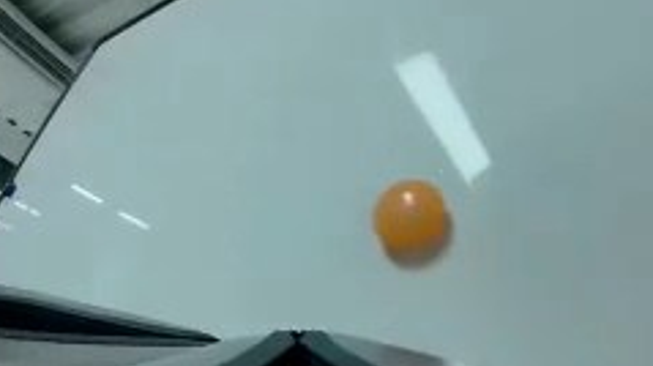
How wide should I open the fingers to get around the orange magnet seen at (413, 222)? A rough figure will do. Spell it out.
Three centimetres

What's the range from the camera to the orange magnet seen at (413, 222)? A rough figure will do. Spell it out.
Sixteen centimetres

